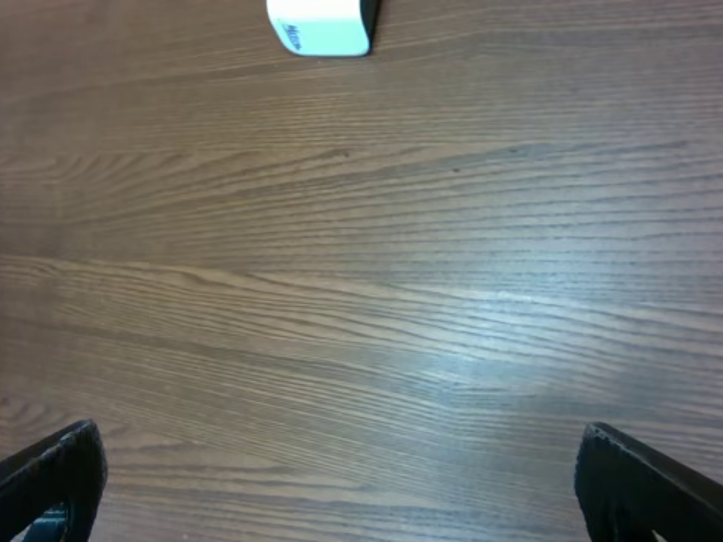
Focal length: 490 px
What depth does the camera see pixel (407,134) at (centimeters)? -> 42.8 cm or so.
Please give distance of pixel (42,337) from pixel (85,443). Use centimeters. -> Roughly 53.9 cm in a straight line.
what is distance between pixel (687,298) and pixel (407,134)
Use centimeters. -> That's roughly 24.5 cm.
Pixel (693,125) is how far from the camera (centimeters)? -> Around 36.0 cm.
